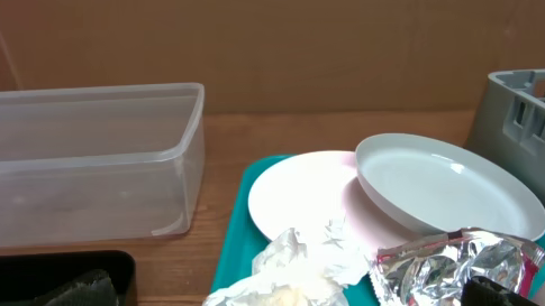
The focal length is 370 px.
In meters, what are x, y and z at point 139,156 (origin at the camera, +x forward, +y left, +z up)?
(0.308, 0.110, -0.003)

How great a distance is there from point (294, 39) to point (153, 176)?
13.87 inches

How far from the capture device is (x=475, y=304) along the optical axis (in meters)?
0.09

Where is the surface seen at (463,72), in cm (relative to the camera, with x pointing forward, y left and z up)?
(58.3, -31.3, 13.2)

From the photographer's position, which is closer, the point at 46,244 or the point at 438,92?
the point at 46,244

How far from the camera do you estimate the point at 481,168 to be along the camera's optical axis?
401 millimetres

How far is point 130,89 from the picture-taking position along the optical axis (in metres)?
0.45

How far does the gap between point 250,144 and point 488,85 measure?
0.32m

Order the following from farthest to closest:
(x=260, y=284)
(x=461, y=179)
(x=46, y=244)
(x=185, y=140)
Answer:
(x=461, y=179)
(x=46, y=244)
(x=185, y=140)
(x=260, y=284)

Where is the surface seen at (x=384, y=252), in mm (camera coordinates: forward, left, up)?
(291, -92, -81)

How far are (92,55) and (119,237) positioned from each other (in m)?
0.38

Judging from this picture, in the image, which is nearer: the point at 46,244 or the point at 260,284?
the point at 260,284

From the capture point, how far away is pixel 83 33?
0.60 metres

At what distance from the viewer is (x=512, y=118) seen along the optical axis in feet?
1.32

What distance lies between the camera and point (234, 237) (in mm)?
339

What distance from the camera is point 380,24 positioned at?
55.5cm

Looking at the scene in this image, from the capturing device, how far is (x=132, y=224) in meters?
0.35

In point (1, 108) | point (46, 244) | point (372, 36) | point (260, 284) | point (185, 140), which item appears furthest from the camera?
point (372, 36)

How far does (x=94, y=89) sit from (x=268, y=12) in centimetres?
27.0

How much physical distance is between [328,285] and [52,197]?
25.4 cm

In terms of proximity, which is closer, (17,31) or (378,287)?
(378,287)

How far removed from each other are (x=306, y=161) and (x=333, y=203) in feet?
0.22

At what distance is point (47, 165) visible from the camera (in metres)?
0.30
